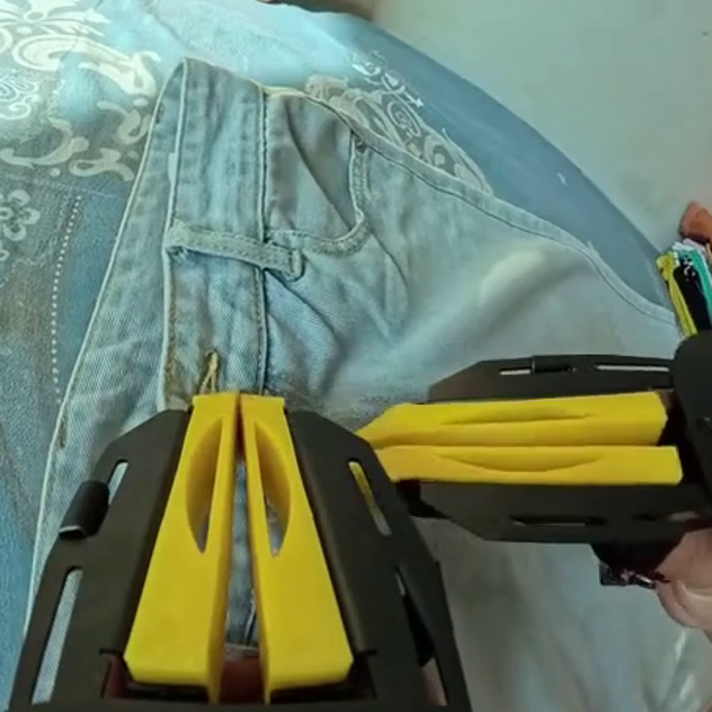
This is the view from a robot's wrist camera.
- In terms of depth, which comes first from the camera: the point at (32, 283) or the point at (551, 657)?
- The point at (32, 283).
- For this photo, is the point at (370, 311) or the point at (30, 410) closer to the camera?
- The point at (30, 410).
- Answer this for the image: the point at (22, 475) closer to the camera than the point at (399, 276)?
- Yes.
